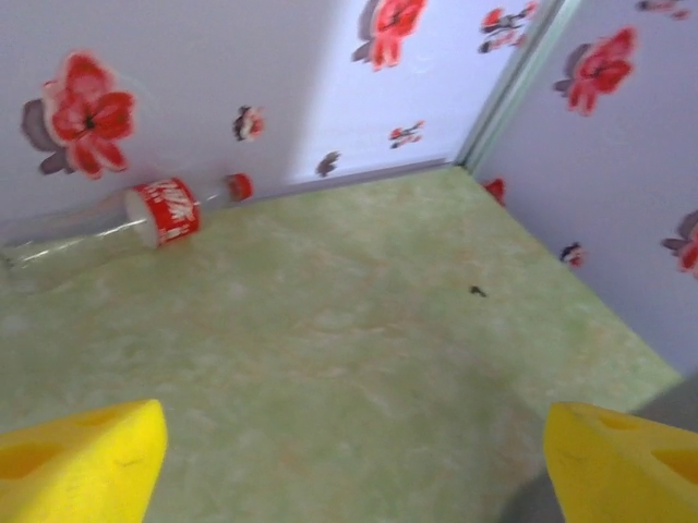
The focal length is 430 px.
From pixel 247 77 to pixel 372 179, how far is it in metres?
0.265

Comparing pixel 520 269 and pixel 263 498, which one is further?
pixel 520 269

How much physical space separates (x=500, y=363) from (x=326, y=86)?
0.371m

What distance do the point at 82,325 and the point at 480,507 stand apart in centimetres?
37.3

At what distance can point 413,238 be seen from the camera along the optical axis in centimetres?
57.6

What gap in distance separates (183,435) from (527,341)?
38.6 cm

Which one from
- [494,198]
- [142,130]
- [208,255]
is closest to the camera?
[142,130]

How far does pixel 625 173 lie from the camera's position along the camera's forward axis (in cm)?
60.4

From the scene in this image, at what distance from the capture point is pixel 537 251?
64.0cm

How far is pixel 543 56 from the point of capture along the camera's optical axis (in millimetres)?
641

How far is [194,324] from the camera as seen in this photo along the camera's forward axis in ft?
1.297

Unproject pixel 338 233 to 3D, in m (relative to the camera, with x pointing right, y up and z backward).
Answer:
(-0.013, 0.034, -0.537)

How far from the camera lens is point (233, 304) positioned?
423mm

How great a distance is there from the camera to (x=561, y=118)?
25.72 inches

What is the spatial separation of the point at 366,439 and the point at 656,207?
1.685 feet

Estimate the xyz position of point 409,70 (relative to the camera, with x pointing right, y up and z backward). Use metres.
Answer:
(0.078, 0.247, -0.552)

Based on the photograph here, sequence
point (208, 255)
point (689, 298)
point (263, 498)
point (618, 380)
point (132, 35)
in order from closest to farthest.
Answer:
point (263, 498) → point (132, 35) → point (208, 255) → point (618, 380) → point (689, 298)

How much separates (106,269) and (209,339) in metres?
0.123

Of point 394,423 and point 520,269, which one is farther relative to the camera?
point 520,269

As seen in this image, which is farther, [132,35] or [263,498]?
[132,35]

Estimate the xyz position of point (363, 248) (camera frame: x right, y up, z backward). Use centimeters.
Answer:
(1.8, 1.5, -53.2)

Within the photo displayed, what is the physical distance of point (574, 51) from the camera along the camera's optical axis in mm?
614

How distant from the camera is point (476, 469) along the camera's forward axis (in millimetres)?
382
